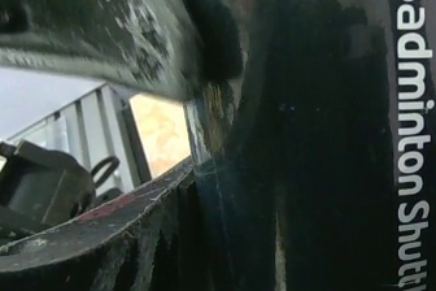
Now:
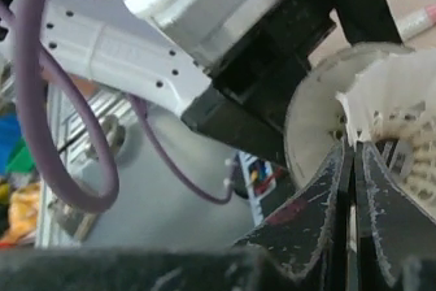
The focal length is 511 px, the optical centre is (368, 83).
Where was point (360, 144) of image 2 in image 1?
moved
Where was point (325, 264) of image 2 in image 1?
on the gripper
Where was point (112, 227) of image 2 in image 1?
out of view
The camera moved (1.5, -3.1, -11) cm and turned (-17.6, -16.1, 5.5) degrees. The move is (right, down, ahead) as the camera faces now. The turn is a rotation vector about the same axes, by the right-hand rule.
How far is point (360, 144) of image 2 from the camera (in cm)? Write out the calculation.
Match in image 1: it moved, so can't triangulate
Depth ≈ 13.8 cm
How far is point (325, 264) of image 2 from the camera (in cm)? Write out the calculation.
Match in image 1: it moves with the camera, so can't triangulate
Depth ≈ 6.7 cm
